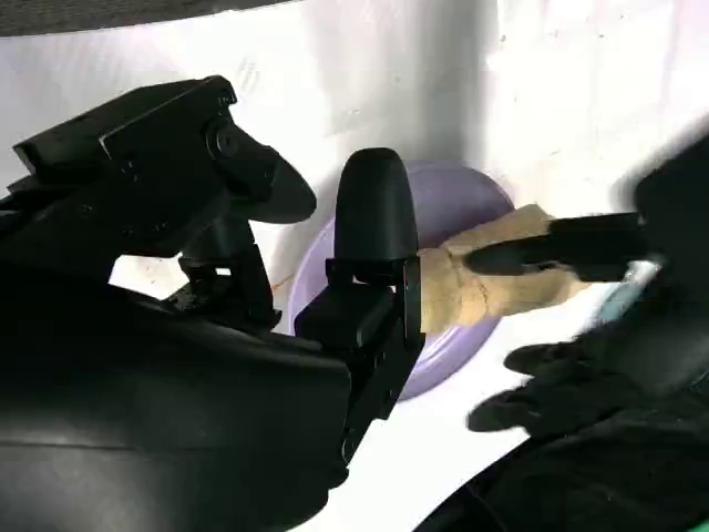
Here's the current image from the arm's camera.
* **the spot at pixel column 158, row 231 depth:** 8 centimetres.
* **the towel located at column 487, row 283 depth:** 28 centimetres.
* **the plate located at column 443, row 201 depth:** 31 centimetres.
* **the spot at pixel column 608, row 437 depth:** 81 centimetres.
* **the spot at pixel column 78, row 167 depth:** 7 centimetres.
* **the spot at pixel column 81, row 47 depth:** 20 centimetres.
